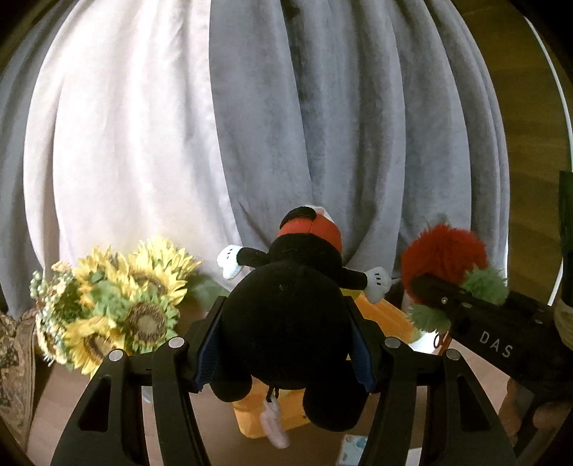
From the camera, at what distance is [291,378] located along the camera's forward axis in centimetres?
7.7

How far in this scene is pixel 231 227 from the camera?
427 mm

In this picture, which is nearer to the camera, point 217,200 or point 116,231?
point 116,231

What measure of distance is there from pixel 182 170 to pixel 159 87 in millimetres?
151

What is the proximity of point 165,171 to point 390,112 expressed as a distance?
38.3 centimetres

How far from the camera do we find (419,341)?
0.359 meters

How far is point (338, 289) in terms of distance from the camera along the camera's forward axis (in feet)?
0.316

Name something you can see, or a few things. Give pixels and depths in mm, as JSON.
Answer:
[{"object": "orange bin", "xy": [388, 315], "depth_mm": 330}, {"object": "black plush", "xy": [282, 322], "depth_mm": 82}, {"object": "curtain", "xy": [322, 125], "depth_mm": 323}]

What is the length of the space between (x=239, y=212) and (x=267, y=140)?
15.9cm

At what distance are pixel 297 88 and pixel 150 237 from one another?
0.359m

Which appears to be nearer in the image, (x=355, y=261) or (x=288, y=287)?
(x=288, y=287)

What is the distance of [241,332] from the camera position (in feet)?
0.273

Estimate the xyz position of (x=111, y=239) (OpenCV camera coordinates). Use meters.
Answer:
(-0.290, -0.007, 0.290)

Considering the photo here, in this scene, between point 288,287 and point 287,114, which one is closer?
point 288,287

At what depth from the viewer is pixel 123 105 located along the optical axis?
24.0cm

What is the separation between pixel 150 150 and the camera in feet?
0.925

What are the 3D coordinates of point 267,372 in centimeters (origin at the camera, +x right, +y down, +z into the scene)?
(-0.7, 5.2, 7.8)

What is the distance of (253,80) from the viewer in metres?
0.286
